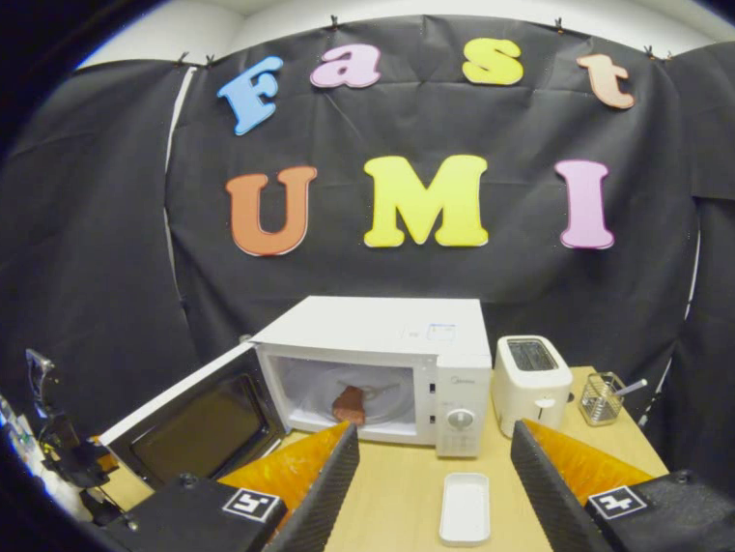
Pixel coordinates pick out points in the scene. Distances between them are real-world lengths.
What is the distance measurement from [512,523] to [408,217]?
2.826 feet

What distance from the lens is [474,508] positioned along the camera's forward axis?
0.318 m

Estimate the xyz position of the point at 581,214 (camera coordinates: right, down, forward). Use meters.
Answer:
(0.603, -0.224, 0.721)

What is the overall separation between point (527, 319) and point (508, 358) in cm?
31.5

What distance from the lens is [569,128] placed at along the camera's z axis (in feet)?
2.268

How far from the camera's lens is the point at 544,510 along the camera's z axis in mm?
64

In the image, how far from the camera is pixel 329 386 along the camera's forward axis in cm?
65.7

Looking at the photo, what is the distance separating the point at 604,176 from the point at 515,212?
1.060 feet

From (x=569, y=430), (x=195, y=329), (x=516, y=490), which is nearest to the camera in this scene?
(x=516, y=490)

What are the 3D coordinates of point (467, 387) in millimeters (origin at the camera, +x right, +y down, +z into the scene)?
(145, 186, 411)

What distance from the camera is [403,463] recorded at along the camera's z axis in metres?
0.455

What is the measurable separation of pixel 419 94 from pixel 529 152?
397 millimetres

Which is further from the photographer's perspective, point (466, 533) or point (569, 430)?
point (569, 430)

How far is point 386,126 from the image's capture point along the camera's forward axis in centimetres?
84.6

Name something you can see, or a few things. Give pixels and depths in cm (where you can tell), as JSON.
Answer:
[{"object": "white toaster", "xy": [532, 382], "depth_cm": 46.2}, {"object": "empty white tray", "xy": [466, 508], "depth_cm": 32.2}, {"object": "wooden table", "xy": [399, 551]}, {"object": "white microwave", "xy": [399, 334], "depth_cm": 52.4}]

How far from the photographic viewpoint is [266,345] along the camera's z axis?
1.701 ft

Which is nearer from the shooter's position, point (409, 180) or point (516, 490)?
point (516, 490)

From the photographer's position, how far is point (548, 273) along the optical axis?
30.70 inches
